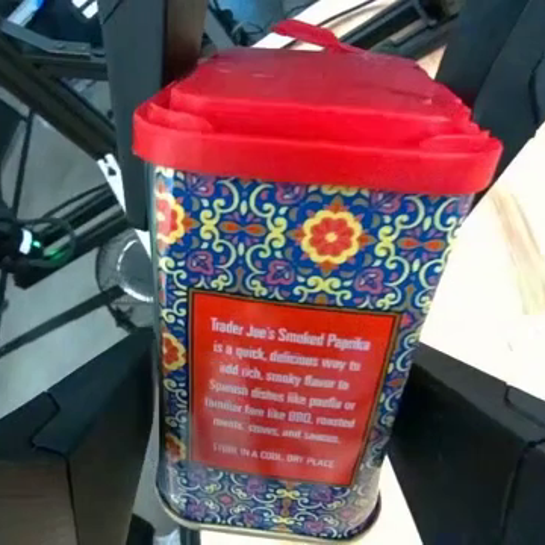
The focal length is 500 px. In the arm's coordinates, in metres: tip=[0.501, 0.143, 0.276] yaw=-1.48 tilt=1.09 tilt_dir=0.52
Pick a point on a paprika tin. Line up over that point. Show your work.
Paprika tin: at (286, 348)
Spot straight below the gripper: (528, 501)
Error right in the picture ≈ 0.020 m (measured in the arm's xy plane; from this camera angle, the point appears left of the landing spot)
Error up in the picture ≈ -0.014 m (measured in the arm's xy plane; from this camera angle, the point appears above the landing spot)
Picture right, in the arm's axes = (cos(yaw), sin(yaw)) = (cos(-1.48), sin(-1.48)) = (0.091, -0.996)
Picture up, in the arm's axes = (-sin(yaw), cos(yaw)) = (0.996, 0.091)
Move = error right * picture right + error up * picture up = 0.020 * (0.091, -0.996) + (-0.014) * (0.996, 0.091) = (-0.012, -0.021) m
New position = tip + move = (0.501, 0.143) + (-0.012, -0.021) = (0.489, 0.122) m
Distance to move = sqrt((-0.012)^2 + (-0.021)^2) = 0.024 m
Lined up before moving (within 0.02 m)? 0.024 >= 0.02, so no
